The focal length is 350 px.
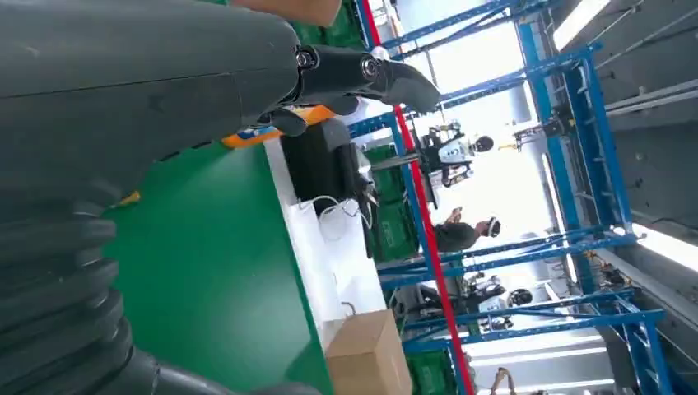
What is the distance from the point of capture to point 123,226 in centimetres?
36.7
